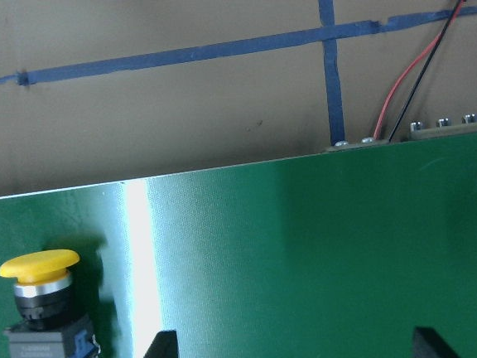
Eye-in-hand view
(1) Left or right of the gripper: the yellow cap at (42, 267)?
Solution: Left
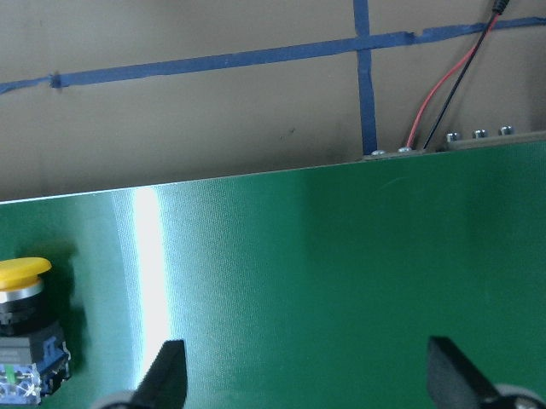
(2) Left or right of the gripper: the yellow cap at (20, 273)?
Solution: Left
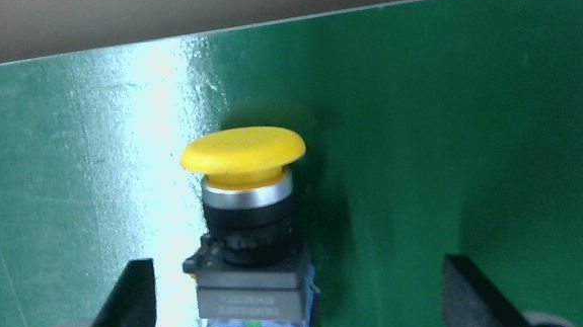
(3) Left or right of the gripper: the yellow cap at (245, 158)?
Solution: Left
